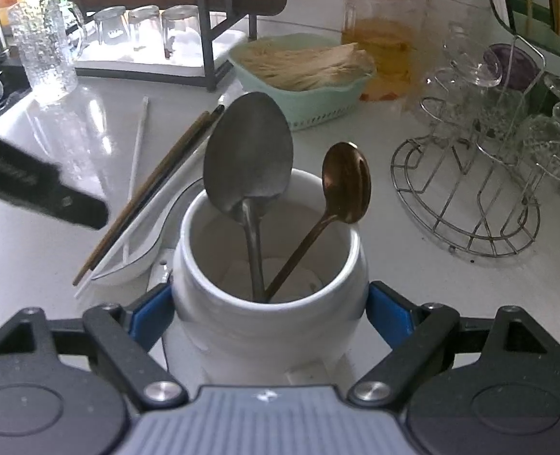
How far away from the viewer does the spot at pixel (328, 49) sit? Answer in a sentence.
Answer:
It's about 321 mm away.
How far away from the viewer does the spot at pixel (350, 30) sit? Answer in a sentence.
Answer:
It's about 371 mm away.
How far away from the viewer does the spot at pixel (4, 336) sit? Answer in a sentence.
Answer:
It's about 64 mm away.
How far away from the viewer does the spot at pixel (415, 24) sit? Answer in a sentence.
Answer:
It's about 344 mm away.
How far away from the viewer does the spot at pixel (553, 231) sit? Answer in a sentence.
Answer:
It's about 285 mm away.
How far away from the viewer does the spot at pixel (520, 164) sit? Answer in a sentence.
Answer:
It's about 292 mm away.
